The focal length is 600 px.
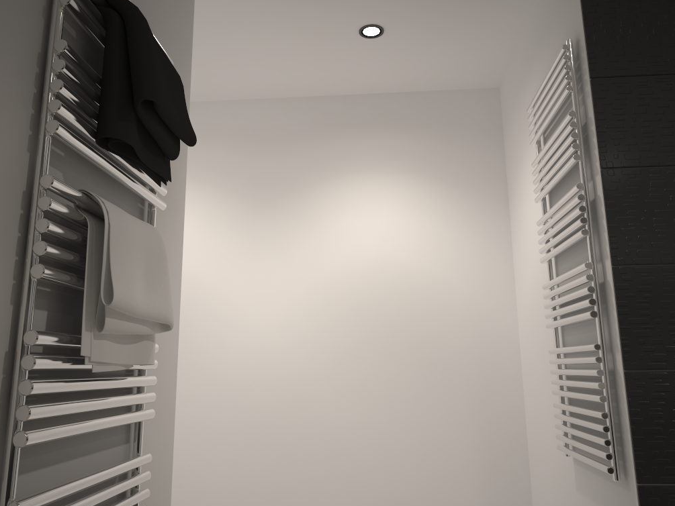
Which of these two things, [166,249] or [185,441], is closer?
[166,249]

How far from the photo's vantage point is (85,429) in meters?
0.99

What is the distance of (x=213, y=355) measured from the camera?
113 inches

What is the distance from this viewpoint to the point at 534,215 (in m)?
2.43

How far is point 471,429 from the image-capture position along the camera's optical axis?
272cm

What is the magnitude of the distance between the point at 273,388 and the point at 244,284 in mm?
517

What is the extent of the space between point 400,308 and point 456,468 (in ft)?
2.45

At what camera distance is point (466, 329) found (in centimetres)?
280

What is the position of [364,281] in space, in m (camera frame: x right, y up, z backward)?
(0.13, -0.14, -2.88)

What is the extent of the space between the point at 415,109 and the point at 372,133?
254mm

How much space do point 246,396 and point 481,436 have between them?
1.09 metres

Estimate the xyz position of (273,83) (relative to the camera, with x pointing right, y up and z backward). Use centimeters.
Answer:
(-32, 85, -294)

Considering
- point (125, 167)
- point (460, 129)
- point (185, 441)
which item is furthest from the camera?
point (460, 129)

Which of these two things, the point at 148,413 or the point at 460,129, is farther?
the point at 460,129

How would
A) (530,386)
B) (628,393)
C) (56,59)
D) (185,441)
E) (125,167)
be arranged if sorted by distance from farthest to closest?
(185,441) → (530,386) → (628,393) → (125,167) → (56,59)

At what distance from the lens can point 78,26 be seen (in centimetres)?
107

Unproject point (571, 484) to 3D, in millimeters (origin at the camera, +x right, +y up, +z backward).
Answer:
(801, -790, -2066)

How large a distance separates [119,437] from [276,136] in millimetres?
2084

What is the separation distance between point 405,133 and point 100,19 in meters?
2.10

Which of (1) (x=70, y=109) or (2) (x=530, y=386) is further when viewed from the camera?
(2) (x=530, y=386)

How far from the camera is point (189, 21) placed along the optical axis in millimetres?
1711

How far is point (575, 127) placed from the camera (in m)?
1.78

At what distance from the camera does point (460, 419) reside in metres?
2.73
